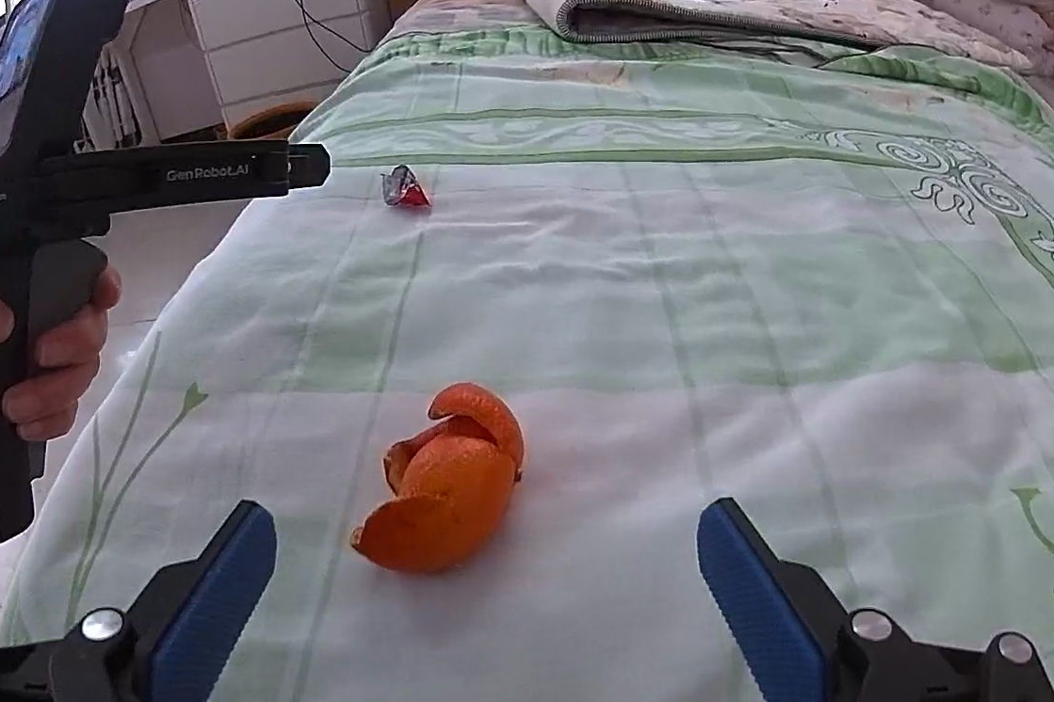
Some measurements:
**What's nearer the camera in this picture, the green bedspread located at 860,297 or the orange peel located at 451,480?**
orange peel

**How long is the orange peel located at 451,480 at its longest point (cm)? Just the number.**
6.6

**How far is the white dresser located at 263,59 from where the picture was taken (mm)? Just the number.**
1610

